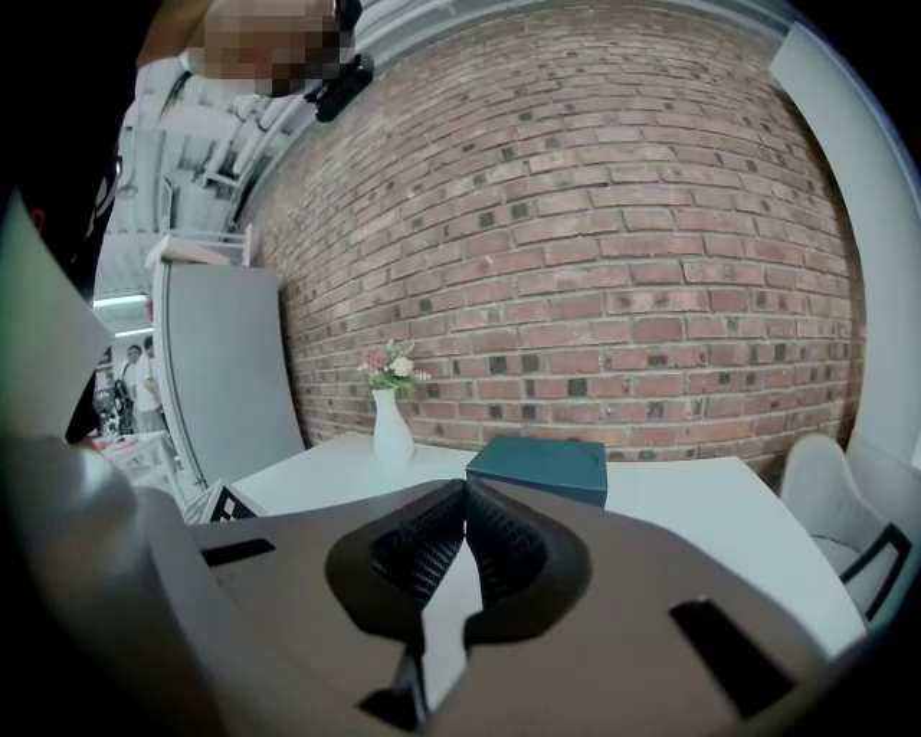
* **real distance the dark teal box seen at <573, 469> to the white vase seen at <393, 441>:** 42.9 centimetres
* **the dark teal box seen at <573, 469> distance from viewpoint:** 33.7 centimetres
